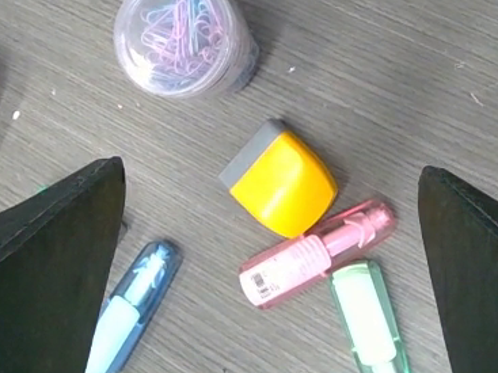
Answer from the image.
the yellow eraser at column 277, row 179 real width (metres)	0.051
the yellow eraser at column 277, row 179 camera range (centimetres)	29.2
